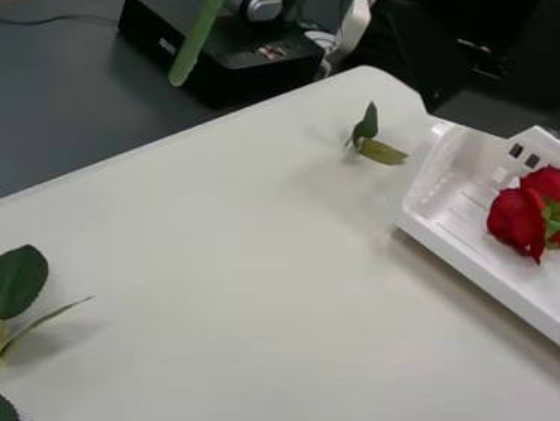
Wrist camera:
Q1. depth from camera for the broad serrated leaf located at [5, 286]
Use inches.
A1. 15.0

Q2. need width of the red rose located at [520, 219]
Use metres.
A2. 0.064

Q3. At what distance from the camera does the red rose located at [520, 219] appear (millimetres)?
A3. 669

